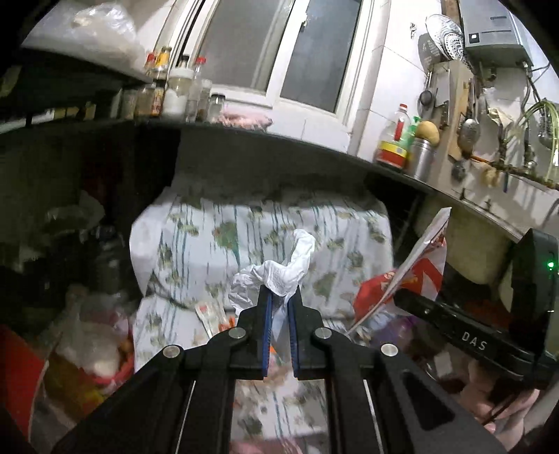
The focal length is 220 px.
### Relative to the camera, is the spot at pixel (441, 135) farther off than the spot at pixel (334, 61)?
No

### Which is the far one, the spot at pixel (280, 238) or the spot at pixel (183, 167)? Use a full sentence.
For the spot at pixel (280, 238) versus the spot at pixel (183, 167), the deeper object is the spot at pixel (183, 167).

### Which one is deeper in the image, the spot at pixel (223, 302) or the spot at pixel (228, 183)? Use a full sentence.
Between the spot at pixel (228, 183) and the spot at pixel (223, 302), the object deeper in the scene is the spot at pixel (228, 183).

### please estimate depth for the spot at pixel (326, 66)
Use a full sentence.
Looking through the camera, the spot at pixel (326, 66) is about 0.742 metres away.

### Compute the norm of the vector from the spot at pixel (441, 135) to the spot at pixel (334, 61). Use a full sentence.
The real-world distance between the spot at pixel (441, 135) and the spot at pixel (334, 61) is approximately 0.577 metres.

